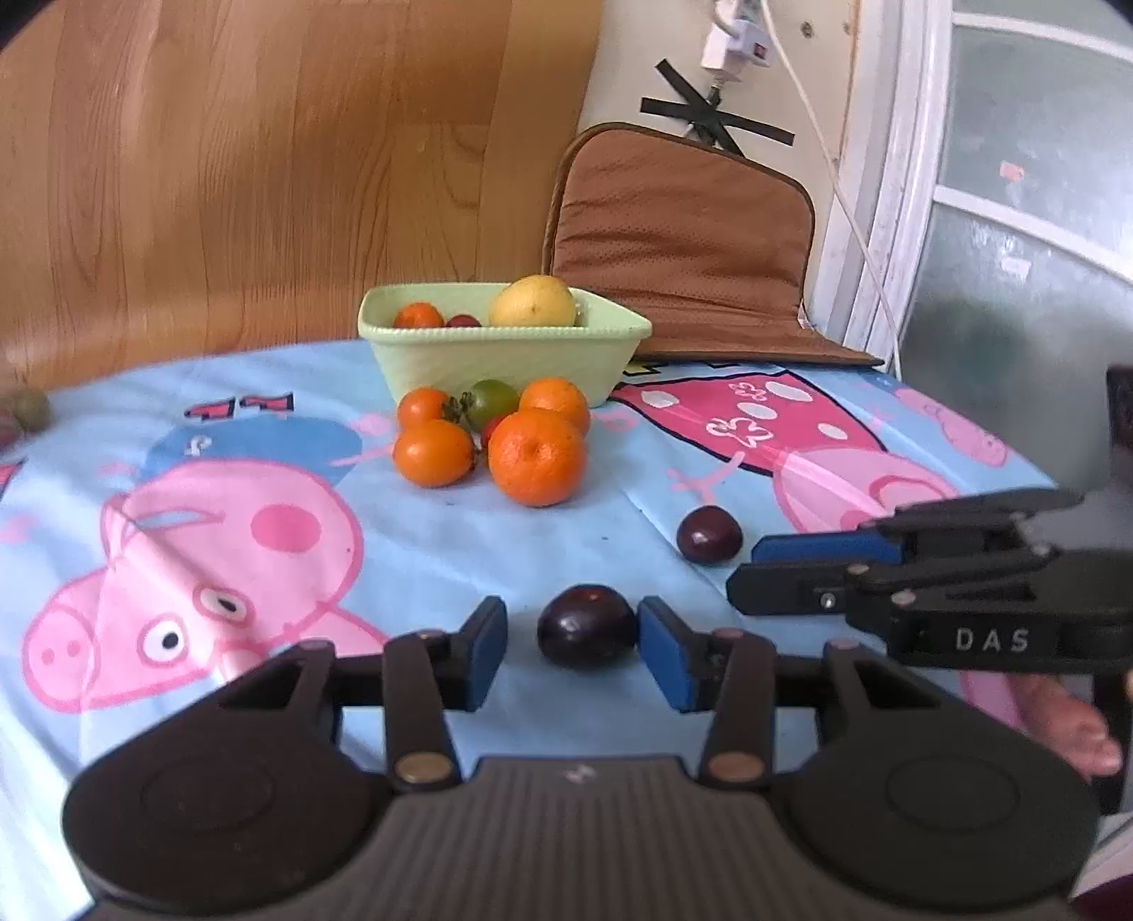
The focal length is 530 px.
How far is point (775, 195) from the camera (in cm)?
55.4
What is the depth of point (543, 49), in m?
0.355
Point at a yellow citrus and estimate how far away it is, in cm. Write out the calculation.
Position in the image: (533, 301)
Edges: (492, 301), (576, 301)
Size in pixels = 576 - 492 = 84 px
Actual size ≈ 6.1 cm
Distance from the camera = focal length * actual size / size in pixels = 530 * 6.1 / 84 = 38.5 cm
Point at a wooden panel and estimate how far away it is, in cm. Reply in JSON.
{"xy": [284, 164], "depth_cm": 33.9}
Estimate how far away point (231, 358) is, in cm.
35.2
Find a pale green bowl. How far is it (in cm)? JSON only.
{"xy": [495, 354], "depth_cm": 26.8}
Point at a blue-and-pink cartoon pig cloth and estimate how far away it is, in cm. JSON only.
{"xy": [212, 553], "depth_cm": 17.1}
